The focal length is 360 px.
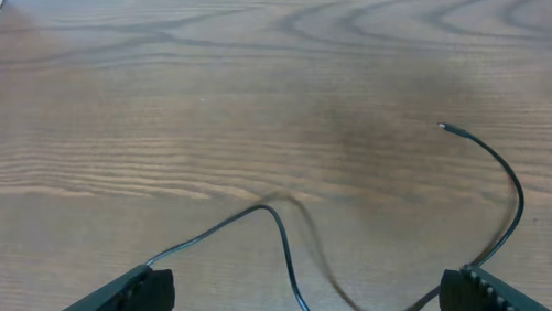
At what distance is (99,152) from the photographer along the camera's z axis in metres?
0.493

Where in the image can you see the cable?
(520, 195)

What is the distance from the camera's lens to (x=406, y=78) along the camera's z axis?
43.0 centimetres

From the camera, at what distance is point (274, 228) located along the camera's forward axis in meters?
0.397

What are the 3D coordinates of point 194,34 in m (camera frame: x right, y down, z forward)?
(-0.118, -0.176, 0.537)

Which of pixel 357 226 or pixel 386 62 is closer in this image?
pixel 357 226

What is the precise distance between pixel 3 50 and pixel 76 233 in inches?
14.44

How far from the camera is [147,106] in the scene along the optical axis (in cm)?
50.5

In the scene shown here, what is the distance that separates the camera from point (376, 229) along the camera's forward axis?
371 millimetres

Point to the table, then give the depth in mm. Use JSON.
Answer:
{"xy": [118, 106], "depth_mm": 516}

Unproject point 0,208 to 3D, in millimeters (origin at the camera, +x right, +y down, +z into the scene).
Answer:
(-356, 70, 493)

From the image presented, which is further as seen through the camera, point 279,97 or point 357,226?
point 279,97

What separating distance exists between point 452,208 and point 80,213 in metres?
0.438

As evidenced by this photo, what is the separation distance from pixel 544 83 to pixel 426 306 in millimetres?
288

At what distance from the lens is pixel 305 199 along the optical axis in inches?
15.83

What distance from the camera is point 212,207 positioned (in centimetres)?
42.4

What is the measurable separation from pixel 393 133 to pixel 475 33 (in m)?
0.175

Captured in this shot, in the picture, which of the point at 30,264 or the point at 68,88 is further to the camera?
the point at 68,88

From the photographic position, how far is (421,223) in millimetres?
362
